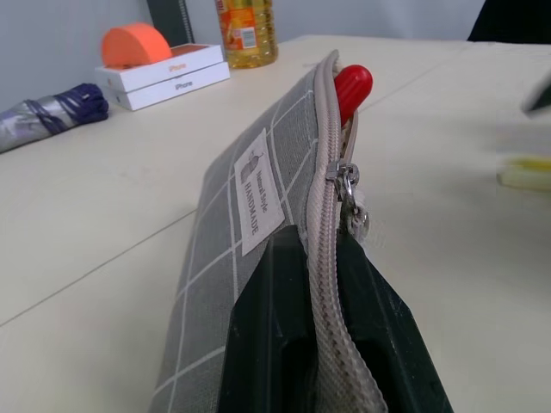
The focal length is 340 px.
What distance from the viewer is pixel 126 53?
502 mm

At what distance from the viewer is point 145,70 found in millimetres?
492

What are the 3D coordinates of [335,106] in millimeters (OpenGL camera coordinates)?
(21, 35, -116)

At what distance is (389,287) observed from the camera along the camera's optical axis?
69 millimetres

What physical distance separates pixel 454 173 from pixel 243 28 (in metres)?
0.47

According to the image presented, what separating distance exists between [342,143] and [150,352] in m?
0.13

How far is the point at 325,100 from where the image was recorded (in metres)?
0.12

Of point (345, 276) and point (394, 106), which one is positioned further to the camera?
point (394, 106)

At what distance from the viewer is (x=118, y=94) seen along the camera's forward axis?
510 millimetres

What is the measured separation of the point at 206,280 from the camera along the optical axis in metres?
0.14

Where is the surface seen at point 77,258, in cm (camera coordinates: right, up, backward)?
(-13.6, -3.5, -23.3)

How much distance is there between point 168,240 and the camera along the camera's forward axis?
0.777 ft

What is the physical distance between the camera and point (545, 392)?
126mm

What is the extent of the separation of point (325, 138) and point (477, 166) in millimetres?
211

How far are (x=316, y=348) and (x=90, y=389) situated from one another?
137 millimetres

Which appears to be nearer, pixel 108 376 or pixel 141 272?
pixel 108 376

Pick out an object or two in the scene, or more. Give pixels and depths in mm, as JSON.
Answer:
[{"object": "pouch", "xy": [259, 198], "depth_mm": 132}, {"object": "red marker", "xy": [352, 87], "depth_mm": 129}]

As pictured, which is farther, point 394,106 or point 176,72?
point 176,72
